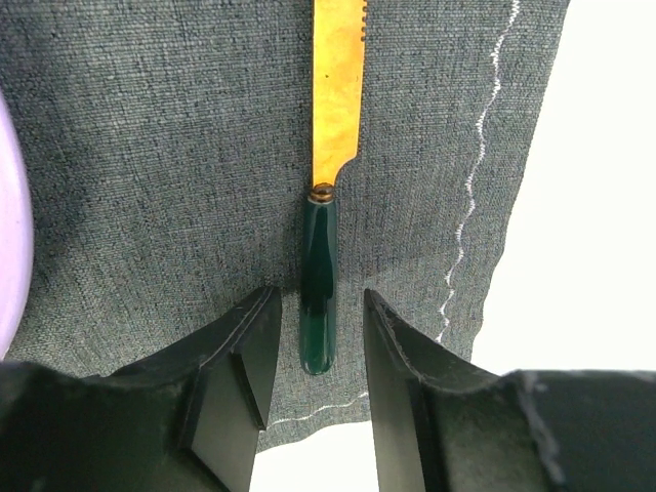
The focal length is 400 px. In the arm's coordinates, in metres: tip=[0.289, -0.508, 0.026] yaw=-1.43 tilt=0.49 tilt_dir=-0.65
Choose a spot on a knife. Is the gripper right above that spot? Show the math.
Knife: pixel (318, 279)
Spot straight below the gripper: (319, 293)
Offset right in the image: about 0.000 m
Offset up in the image: about 0.006 m
Image right, in the arm's axes = (cos(yaw), sin(yaw)) = (cos(-1.43), sin(-1.43)) = (0.140, -0.990)
Image up, in the arm's axes = (-sin(yaw), cos(yaw)) = (0.990, 0.140)
Move = offset right * image right + offset up * image up = 0.000 * (0.140, -0.990) + 0.006 * (0.990, 0.140) = (0.006, 0.001) m
Target = tip + move = (0.289, -0.508) + (0.006, 0.001) = (0.295, -0.507) m
Length of the move = sqrt(0.006^2 + 0.001^2) = 0.006 m
Lined up (within 0.02 m)? 0.006 < 0.02, so yes
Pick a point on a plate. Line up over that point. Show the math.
Plate: pixel (9, 235)
Spot straight below the gripper: (319, 293)
Offset right in the image: about -0.077 m
Offset up in the image: about 0.049 m
Image right, in the arm's axes = (cos(yaw), sin(yaw)) = (cos(-1.43), sin(-1.43)) = (0.140, -0.990)
Image up, in the arm's axes = (-sin(yaw), cos(yaw)) = (0.990, 0.140)
Move = offset right * image right + offset up * image up = -0.077 * (0.140, -0.990) + 0.049 * (0.990, 0.140) = (0.038, 0.083) m
Target = tip + move = (0.289, -0.508) + (0.038, 0.083) = (0.327, -0.425) m
Length of the move = sqrt(0.038^2 + 0.083^2) = 0.091 m
Lined up to begin with (within 0.02 m)? 0.091 >= 0.02, so no
